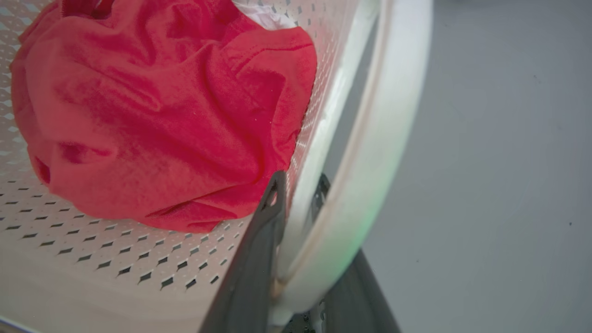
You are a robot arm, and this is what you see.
The z-distance from the camera to the point at (538, 16) is 39 centimetres.
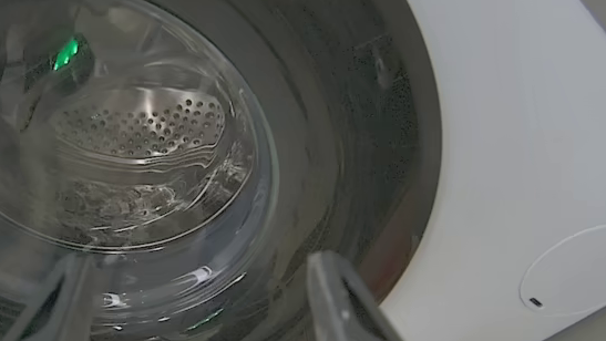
The z-distance from the camera to the point at (401, 153) is 37 centimetres.
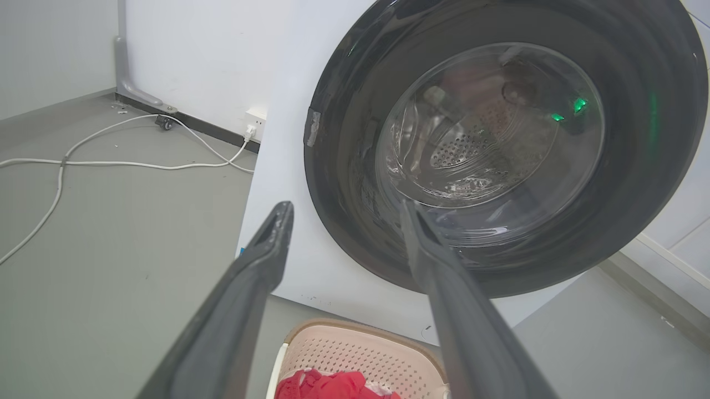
The z-distance from the camera to the point at (367, 368) is 54 centimetres.
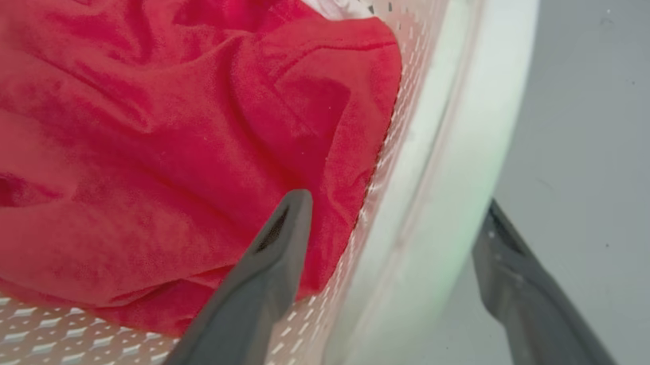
The z-distance from the camera to the point at (60, 158) is 19 centimetres.
